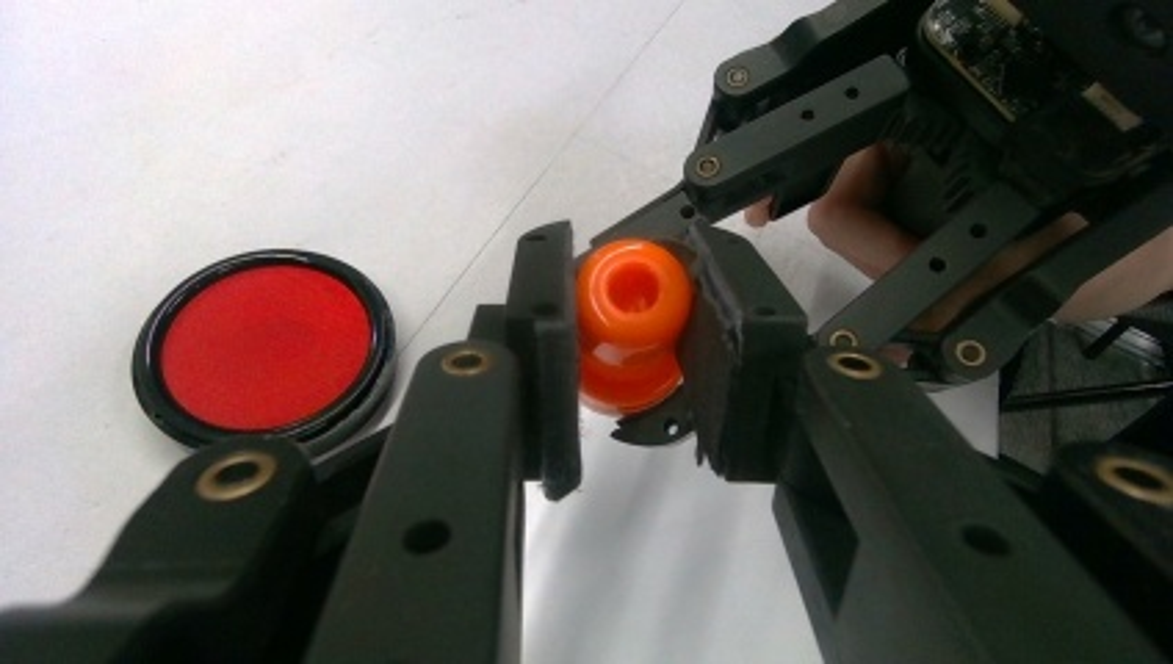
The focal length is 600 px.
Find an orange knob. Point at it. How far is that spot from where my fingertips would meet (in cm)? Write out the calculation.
Where the fingertips would meet: at (613, 306), depth ≈ 10.8 cm
Orange knob: at (632, 278), depth ≈ 10.3 cm
Forward = object depth − fingertip depth = 10.3 − 10.8 = -0.5 cm
Right of the fingertips ≈ 0.3 cm
Down from the fingertips ≈ -0.5 cm
Straight-line distance = √(forward² + right² + down²) = √((-0.5)² + 0.3² + (-0.5)²) = 0.8 cm
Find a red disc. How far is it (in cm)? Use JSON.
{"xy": [266, 341], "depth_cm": 17.2}
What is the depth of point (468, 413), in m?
0.066
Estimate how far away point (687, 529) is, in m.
0.178
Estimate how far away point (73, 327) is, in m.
0.175
